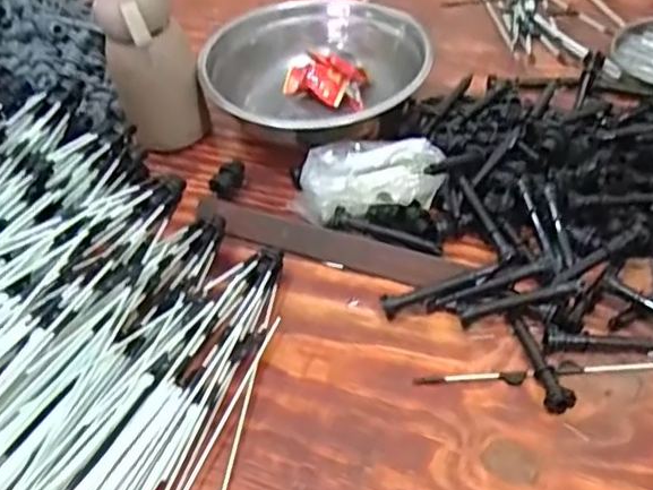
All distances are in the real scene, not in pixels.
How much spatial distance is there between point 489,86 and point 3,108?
45.9 cm

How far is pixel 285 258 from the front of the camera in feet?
1.844

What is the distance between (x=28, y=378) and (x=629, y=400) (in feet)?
1.336

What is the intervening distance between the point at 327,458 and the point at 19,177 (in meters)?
0.322

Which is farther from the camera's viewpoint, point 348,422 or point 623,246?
point 623,246

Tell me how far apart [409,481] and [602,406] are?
0.147 metres

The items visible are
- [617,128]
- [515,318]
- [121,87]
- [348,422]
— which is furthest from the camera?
[121,87]

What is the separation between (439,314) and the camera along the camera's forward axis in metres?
0.515

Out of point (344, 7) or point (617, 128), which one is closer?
point (617, 128)

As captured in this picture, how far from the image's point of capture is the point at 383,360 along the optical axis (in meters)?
0.490

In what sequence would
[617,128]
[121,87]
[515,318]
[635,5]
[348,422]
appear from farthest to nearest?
[635,5] → [121,87] → [617,128] → [515,318] → [348,422]

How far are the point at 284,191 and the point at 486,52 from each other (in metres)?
0.316

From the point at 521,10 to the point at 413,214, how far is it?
39.7 cm

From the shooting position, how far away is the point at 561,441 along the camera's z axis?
1.398 ft

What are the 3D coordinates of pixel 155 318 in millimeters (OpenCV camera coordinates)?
(-128, 57, 495)

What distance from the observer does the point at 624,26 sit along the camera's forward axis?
783mm

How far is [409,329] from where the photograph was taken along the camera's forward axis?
0.507 m

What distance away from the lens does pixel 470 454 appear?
427 mm

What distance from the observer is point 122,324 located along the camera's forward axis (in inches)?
18.90

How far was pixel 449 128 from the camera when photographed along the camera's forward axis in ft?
2.123

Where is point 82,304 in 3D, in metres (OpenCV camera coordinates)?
(-0.167, 0.043, 0.456)

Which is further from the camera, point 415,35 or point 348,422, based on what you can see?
point 415,35

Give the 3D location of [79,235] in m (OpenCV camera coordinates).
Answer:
(-0.167, -0.003, 0.460)
